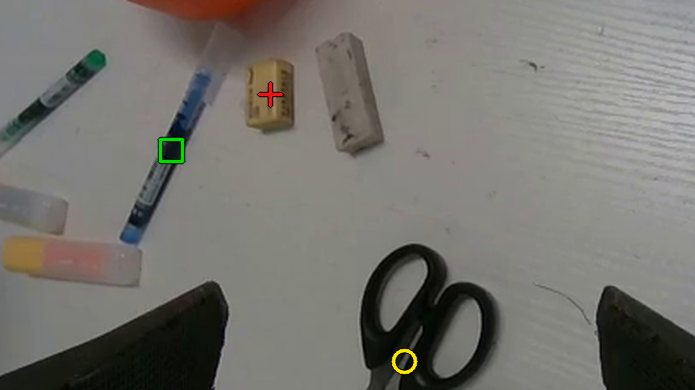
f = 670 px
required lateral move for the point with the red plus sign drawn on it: left
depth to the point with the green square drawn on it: 0.38 m
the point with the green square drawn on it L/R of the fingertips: left
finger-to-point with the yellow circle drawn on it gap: 0.15 m
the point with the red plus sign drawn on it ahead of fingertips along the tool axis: 0.18 m
